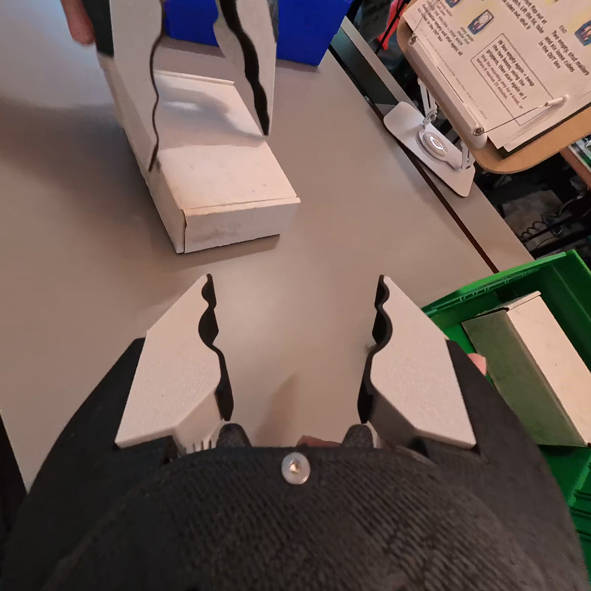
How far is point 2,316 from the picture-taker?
0.16 metres

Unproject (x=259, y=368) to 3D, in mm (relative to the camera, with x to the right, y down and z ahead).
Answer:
(-30, 62, 210)

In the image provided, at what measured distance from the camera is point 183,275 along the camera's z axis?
0.701ft

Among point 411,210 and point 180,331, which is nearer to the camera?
point 180,331

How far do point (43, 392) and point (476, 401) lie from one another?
0.22 meters

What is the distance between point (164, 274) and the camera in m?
0.21

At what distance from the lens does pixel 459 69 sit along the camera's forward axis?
36.9cm

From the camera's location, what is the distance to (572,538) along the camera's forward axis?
4.4cm

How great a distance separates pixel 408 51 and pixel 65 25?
0.47 meters

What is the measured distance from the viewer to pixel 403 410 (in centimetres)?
6.4

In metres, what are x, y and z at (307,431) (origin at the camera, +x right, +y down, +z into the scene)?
(0.010, 0.113, 0.205)

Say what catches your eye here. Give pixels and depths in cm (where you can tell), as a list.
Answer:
- green bin (479, 307)
- blue bin (303, 29): 38.9 cm
- stand (436, 145): 50.7 cm

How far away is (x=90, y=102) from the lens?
9.54 inches

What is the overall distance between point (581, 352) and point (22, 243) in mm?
607

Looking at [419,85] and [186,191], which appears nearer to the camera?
[186,191]

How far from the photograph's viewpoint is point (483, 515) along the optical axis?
0.04 m

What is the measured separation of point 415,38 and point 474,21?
0.253 ft

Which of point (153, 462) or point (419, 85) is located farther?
point (419, 85)
